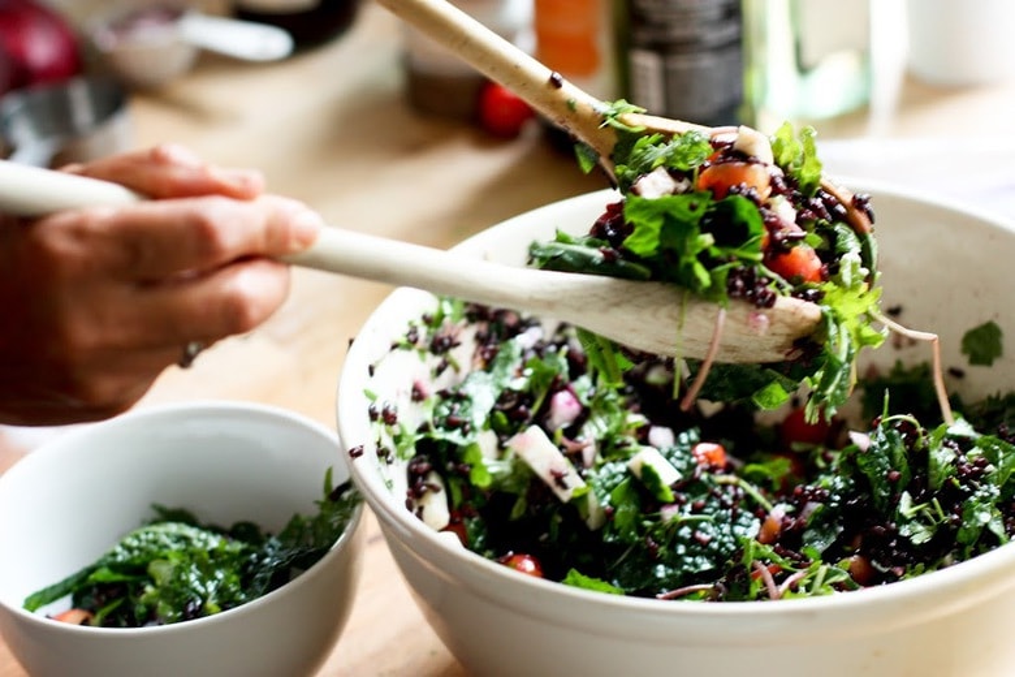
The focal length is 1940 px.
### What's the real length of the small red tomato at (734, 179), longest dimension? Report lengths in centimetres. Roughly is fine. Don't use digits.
two centimetres

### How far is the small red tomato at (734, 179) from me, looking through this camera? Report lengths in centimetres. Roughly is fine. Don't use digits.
sixty-one centimetres

